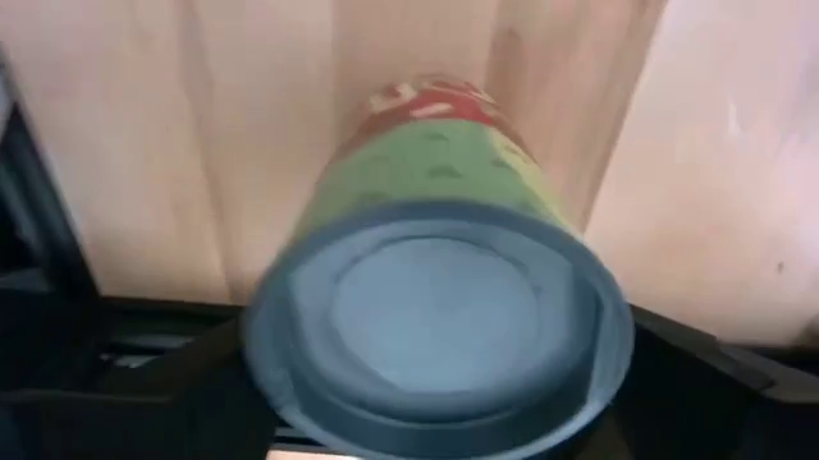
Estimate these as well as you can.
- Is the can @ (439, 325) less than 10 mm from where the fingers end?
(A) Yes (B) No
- B
